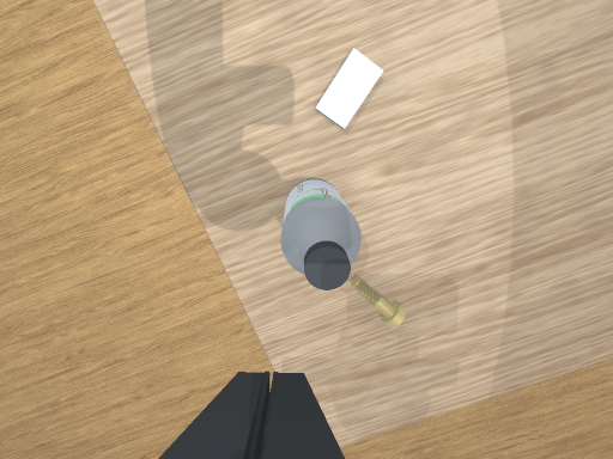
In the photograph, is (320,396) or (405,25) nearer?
(405,25)

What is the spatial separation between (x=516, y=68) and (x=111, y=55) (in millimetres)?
1115

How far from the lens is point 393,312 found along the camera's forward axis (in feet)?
1.419

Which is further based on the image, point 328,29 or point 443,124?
point 443,124

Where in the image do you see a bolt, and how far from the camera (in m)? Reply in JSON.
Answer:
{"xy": [388, 311], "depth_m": 0.431}

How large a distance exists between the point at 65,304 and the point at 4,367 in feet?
1.261

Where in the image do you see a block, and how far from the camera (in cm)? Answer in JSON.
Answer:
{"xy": [349, 89], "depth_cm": 35.7}

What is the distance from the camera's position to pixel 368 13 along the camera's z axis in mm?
362

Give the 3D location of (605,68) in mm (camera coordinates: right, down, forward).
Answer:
(328, -177, 383)

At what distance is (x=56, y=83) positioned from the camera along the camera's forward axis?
1.069 metres

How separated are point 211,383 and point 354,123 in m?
1.300

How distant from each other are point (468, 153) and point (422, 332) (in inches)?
9.36

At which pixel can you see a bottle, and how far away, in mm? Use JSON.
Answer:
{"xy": [317, 228], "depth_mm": 249}

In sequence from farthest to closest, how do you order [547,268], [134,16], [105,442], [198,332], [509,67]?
[105,442], [198,332], [547,268], [509,67], [134,16]

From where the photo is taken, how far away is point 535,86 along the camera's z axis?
1.266ft

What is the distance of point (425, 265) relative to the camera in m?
0.441

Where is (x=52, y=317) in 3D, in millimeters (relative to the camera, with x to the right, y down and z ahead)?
(-936, 324, 1283)

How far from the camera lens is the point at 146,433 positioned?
4.711 ft

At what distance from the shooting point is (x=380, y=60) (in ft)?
1.228

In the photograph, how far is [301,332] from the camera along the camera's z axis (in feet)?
1.515
